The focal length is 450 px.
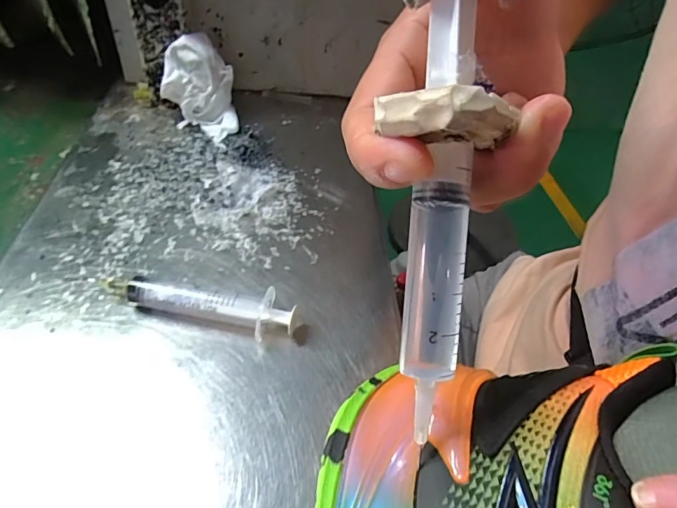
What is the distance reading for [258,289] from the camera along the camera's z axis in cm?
28.1

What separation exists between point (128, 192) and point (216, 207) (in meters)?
0.065

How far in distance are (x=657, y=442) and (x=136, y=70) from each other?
472 millimetres

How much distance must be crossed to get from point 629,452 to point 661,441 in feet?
0.035

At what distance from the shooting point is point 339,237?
317 millimetres

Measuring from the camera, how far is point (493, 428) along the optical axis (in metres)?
0.138

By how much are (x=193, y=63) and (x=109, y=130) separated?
0.089 m

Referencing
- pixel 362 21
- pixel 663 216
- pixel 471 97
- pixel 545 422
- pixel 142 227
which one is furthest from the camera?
pixel 362 21

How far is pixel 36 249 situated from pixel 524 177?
288mm

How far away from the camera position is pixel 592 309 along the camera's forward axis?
263 millimetres

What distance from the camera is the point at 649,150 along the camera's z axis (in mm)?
208

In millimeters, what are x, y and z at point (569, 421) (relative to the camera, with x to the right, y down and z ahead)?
(73, 52, 137)

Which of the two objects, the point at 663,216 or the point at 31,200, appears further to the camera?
the point at 31,200

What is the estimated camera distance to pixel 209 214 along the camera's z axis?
32.2cm

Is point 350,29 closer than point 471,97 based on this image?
No

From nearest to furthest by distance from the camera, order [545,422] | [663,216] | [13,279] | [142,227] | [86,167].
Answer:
[545,422], [663,216], [13,279], [142,227], [86,167]

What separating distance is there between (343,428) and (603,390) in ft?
0.289

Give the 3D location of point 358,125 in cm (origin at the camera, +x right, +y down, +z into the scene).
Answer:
(0.6, -3.9, 13.6)

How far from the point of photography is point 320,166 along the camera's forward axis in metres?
0.377

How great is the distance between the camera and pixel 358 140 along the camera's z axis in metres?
0.131

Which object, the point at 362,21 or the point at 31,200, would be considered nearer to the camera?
the point at 31,200

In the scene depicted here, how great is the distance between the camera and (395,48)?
0.153m

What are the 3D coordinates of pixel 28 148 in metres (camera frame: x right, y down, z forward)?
(-0.261, -0.090, 0.399)
